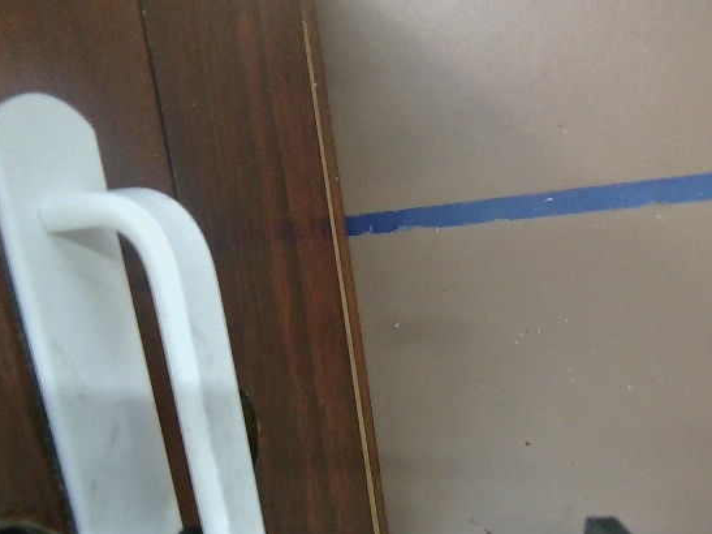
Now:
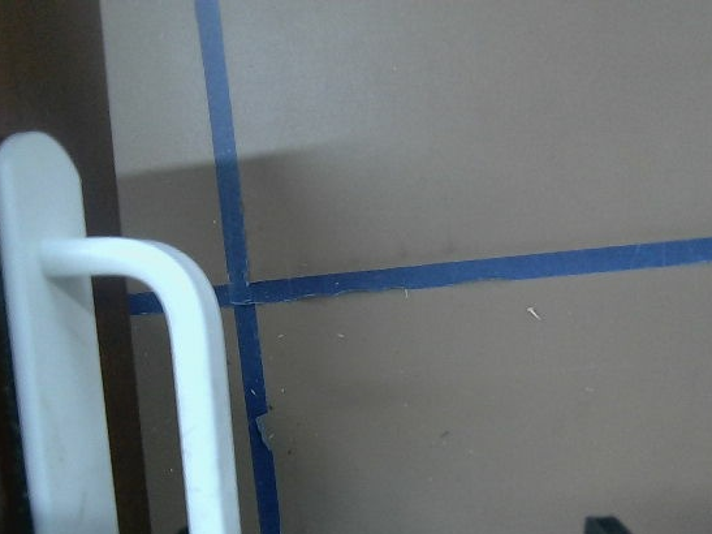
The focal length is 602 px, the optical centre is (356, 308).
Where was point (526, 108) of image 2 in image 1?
out of view
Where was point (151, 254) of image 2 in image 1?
moved
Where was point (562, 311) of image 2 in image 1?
out of view
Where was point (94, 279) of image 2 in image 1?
moved
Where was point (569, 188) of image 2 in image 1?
out of view
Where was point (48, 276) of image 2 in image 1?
moved
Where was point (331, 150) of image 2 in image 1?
out of view
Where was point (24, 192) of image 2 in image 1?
moved
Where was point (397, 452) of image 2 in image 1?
out of view
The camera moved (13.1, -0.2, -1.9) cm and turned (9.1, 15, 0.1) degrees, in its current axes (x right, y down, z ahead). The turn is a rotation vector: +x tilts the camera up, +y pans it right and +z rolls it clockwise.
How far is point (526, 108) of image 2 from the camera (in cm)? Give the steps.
Match in image 1: out of view, so can't triangulate
Depth ~ 24.2 cm
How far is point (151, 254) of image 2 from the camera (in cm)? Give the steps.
Match in image 1: it moved, so can't triangulate
Depth ~ 12.3 cm
